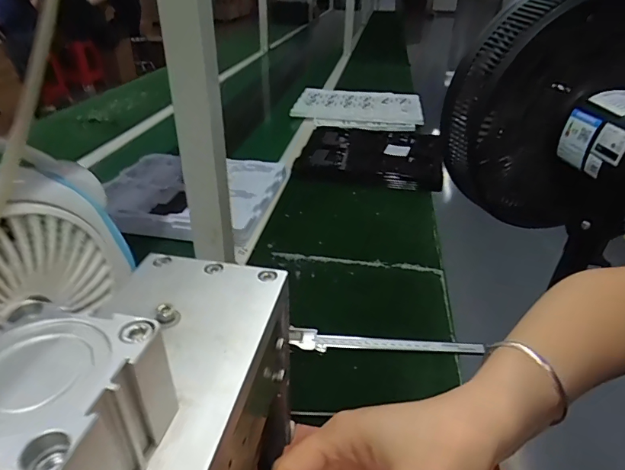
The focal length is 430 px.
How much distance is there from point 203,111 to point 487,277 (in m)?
0.495

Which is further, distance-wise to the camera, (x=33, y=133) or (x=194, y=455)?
(x=33, y=133)

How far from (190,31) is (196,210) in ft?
0.645

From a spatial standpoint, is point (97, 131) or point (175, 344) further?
point (97, 131)

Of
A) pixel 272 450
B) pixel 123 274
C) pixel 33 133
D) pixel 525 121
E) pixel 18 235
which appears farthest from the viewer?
pixel 33 133

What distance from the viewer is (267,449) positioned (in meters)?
0.276

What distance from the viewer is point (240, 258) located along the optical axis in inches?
25.79

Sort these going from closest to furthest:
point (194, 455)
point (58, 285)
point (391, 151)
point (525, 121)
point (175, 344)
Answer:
point (194, 455)
point (175, 344)
point (58, 285)
point (525, 121)
point (391, 151)

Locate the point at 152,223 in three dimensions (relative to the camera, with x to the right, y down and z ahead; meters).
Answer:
(-0.257, -0.019, 0.685)

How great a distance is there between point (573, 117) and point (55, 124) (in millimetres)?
1149

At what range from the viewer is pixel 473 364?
49.1 cm

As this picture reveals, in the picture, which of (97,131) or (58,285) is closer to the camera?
(58,285)

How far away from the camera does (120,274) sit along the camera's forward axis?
427mm

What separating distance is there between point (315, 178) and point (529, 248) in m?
0.416

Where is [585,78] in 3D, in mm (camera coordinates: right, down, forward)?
(399, -229, 624)

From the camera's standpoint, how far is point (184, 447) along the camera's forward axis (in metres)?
0.145

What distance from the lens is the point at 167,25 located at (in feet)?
1.359

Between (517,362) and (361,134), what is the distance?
0.866 m

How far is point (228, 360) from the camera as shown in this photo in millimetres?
177

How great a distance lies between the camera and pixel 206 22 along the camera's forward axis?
418 mm

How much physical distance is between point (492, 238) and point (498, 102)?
8.09 inches

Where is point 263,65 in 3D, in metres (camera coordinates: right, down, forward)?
(-0.245, -0.845, 2.130)

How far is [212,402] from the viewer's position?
0.524 ft
